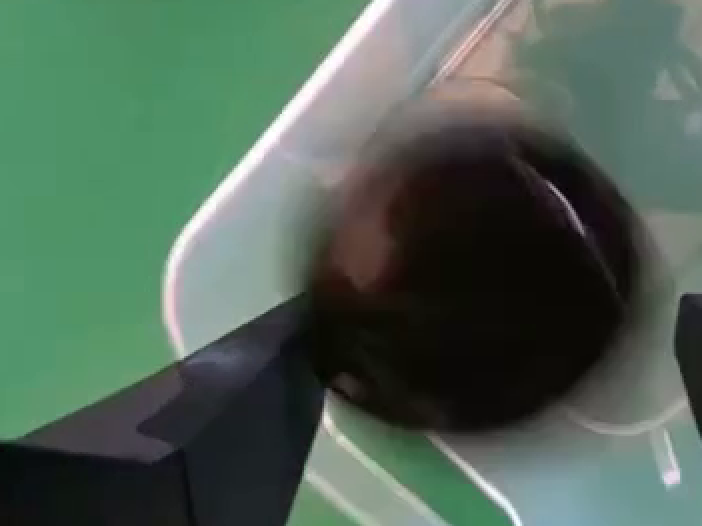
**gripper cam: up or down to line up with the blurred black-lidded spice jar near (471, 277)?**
up

